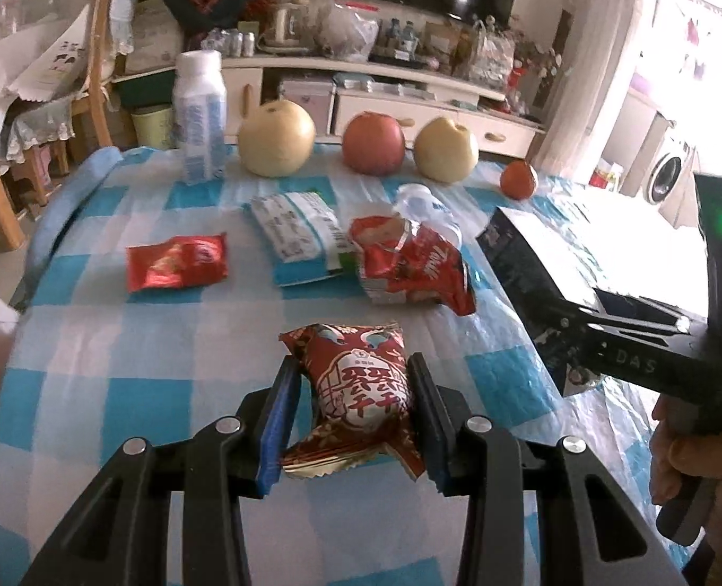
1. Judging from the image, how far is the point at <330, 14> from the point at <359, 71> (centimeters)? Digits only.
27.9
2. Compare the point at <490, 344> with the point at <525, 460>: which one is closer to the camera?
point at <525, 460>
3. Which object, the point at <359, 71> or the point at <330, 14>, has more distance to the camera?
point at <359, 71>
